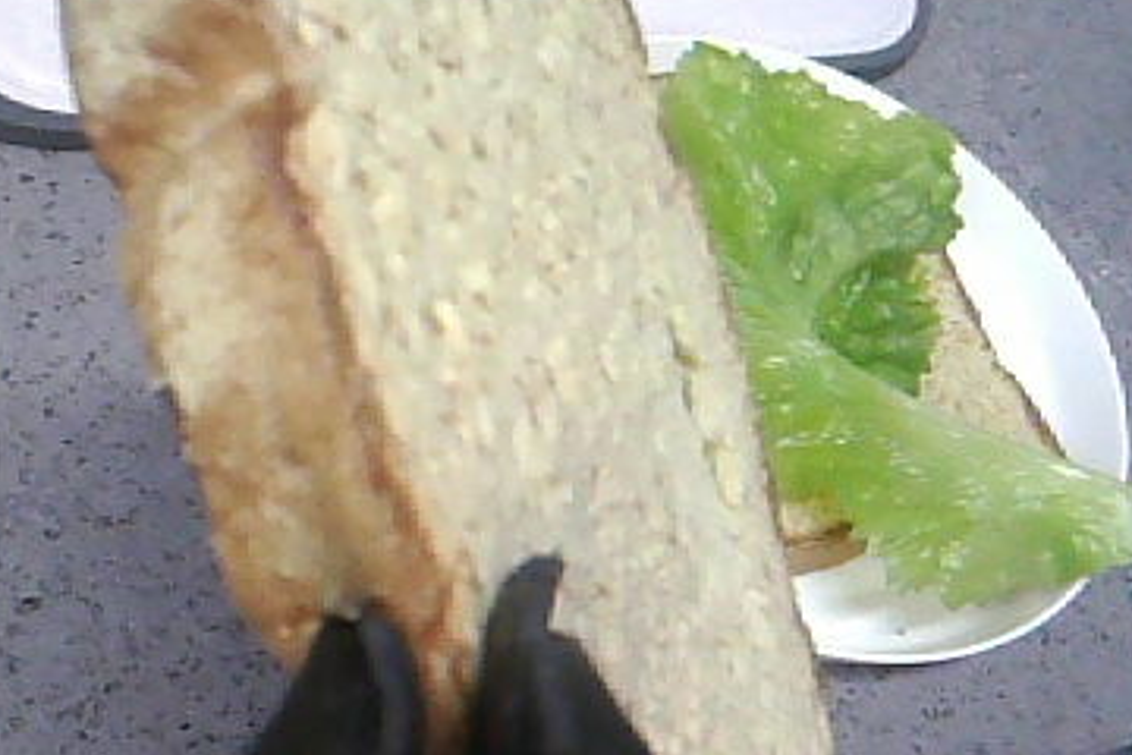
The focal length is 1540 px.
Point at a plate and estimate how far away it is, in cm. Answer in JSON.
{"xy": [1039, 316], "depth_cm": 41.8}
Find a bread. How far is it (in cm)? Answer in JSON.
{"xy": [422, 281], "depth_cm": 12.5}
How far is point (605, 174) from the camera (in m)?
0.163
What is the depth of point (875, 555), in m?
0.365
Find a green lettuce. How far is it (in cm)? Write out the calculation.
Location: (828, 196)
Opposite edges: (701, 44), (1032, 587)
Apparent size = sqrt((1032 - 701)^2 + (587 - 44)^2) = 636 px
Physical size ≈ 15.2 cm
Depth = focal length * physical size / apparent size = 1540 * 15.2 / 636 = 36.8 cm
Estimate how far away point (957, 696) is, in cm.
36.0
